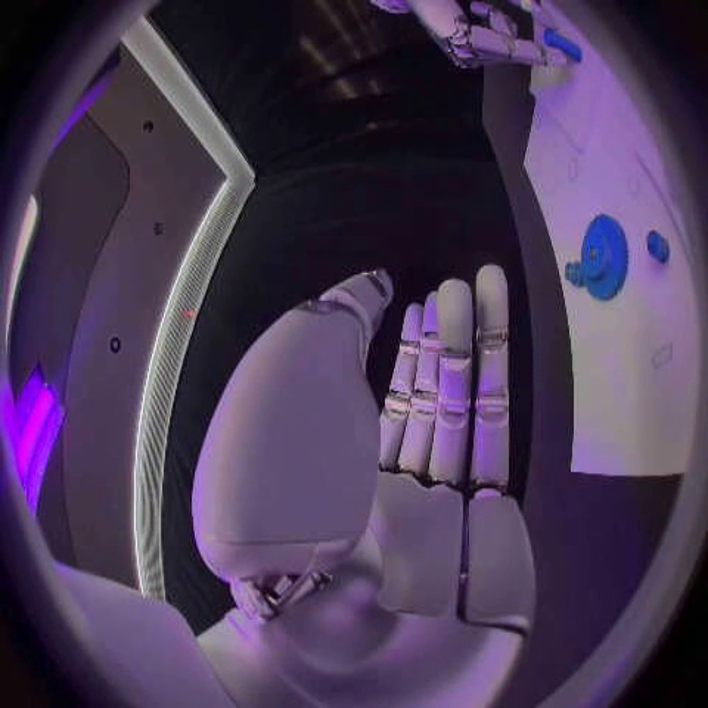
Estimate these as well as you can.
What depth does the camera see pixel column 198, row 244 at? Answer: 3.9 feet
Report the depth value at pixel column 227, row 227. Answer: 4.3 feet
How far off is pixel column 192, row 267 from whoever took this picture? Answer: 3.9 feet
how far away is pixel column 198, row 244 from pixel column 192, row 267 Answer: 0.5 feet
